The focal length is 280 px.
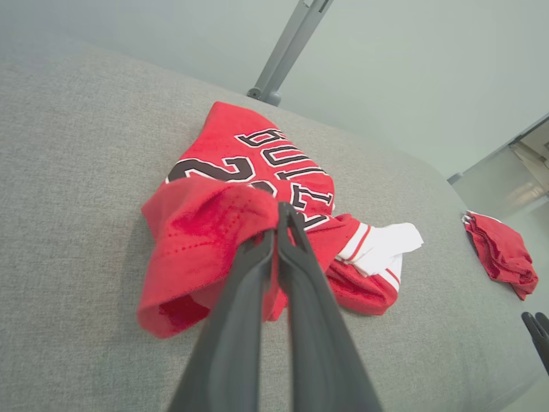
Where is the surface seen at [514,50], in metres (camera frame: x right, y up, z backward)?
(0.648, 0.421, -0.731)

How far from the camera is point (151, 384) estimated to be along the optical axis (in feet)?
0.590

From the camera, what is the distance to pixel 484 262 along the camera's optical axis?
0.516m

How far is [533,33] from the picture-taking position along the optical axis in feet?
2.287

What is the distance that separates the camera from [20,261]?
0.172 meters

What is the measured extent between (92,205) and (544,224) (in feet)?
11.167

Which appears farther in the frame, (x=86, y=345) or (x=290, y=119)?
(x=290, y=119)

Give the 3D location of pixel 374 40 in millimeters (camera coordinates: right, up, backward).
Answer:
(241, 400, -663)

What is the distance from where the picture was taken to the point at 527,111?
918 mm

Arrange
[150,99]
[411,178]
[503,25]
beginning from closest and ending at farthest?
[150,99] → [411,178] → [503,25]

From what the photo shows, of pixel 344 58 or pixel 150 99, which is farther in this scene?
pixel 344 58

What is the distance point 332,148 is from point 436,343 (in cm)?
29.8

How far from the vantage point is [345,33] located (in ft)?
2.092

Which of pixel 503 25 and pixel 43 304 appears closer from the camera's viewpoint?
pixel 43 304

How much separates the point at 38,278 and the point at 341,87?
2.477 ft

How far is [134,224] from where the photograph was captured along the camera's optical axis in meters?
0.222

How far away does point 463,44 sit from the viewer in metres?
0.695

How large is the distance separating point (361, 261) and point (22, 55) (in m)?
0.389

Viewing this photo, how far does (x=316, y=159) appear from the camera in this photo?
0.401 meters

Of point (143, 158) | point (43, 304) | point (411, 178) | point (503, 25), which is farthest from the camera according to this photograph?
point (503, 25)

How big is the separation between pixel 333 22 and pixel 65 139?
0.612 metres

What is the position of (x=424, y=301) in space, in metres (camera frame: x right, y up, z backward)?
(0.196, -0.125, -0.371)

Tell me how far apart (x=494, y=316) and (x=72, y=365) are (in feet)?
1.824
